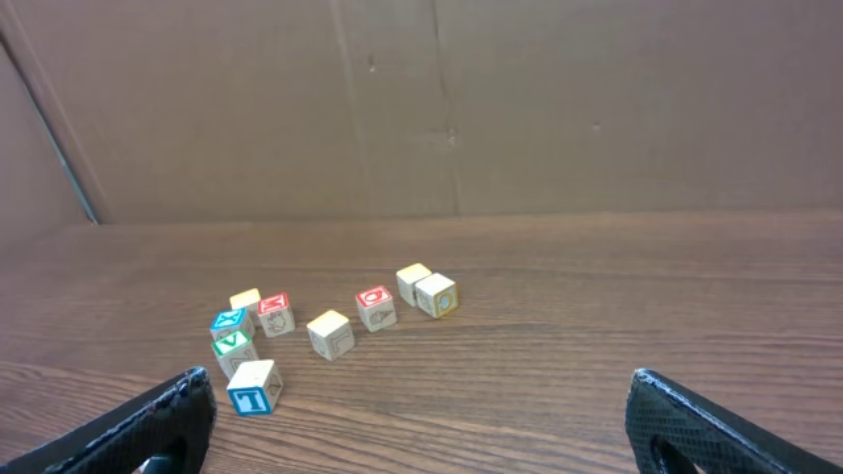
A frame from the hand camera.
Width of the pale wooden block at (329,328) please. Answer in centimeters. 3.9 cm
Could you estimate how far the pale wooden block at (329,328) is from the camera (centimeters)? 39.2 cm
